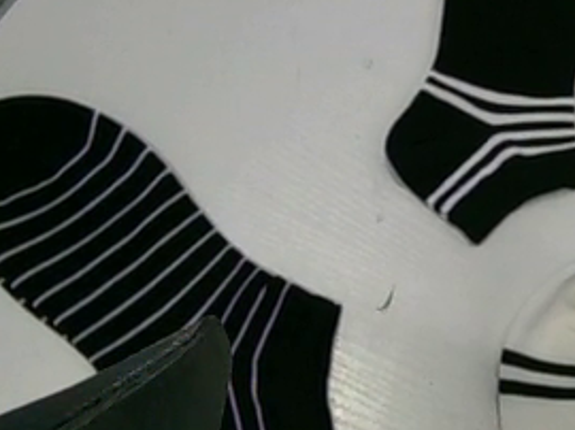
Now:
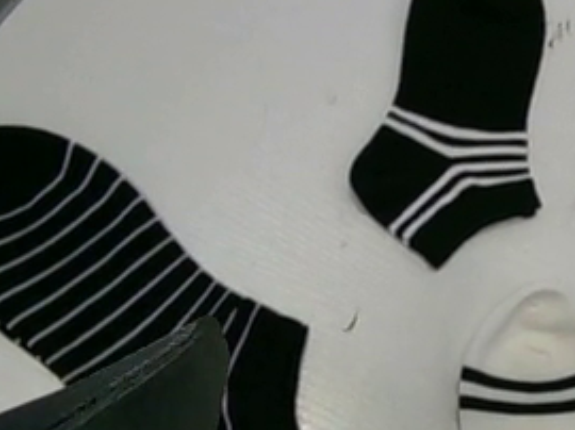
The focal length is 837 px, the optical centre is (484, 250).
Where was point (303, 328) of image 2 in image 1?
[336, 308]
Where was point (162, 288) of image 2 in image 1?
[190, 265]
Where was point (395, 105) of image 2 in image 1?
[434, 70]
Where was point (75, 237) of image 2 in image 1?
[101, 211]
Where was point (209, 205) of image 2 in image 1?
[239, 177]
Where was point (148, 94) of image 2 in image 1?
[176, 61]
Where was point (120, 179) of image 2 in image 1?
[146, 151]
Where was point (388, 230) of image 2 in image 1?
[426, 204]
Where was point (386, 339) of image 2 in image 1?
[423, 319]
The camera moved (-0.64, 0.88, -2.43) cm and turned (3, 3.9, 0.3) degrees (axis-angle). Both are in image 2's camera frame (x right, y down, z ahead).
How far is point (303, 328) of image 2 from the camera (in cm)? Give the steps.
In image 1: (336, 308)
Lens distortion: small
With the camera's turn undone = (336, 308) rotated by (-3, -3.9, -0.3) degrees = (276, 354)
Shift in x = 276 - 303 = -27 px
Pixels from centre = 276 - 484 = -208 px
Depth = (focal length * move right - pixels from centre * move ahead) / shift = (837 * (-0.64) - (-208) * (-2.43)) / (-27) = (-535.68 - 505.44) / (-27) = -1041.12 / (-27) = 38.6 cm
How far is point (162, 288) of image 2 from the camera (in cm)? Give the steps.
In image 1: (190, 265)
Lens distortion: small
With the camera's turn undone = (190, 265) rotated by (-3, -3.9, -0.3) degrees = (124, 312)
Shift in x = 124 - 162 = -38 px
Pixels from centre = 124 - 484 = -360 px
Depth = (focal length * move right - pixels from centre * move ahead) / shift = (837 * (-0.64) - (-360) * (-2.43)) / (-38) = (-535.68 - 874.8) / (-38) = -1410.48 / (-38) = 37.1 cm
